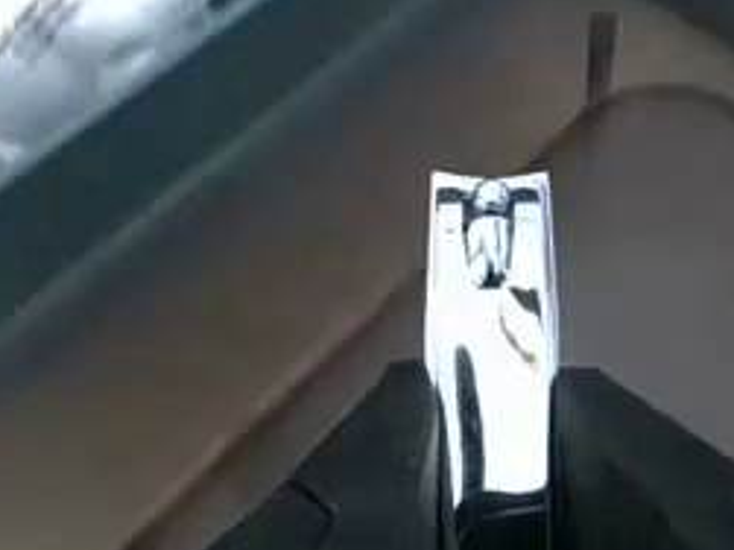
Prompt: Depth-wise, which is further back, point 653,472 or point 703,57?
Response: Point 703,57

Prompt: So how far away from us is point 560,238 in this picture? (in inches)
Response: 7.1 inches

Prompt: Can you tell me whether point 723,153 or point 548,528 is closer to the camera?
Response: Point 548,528

Prompt: What depth does the camera see point 378,203 at? (in inches)
Response: 7.5 inches

Prompt: So how far away from us is point 106,413 in this picture? (in inches)
Response: 6.9 inches

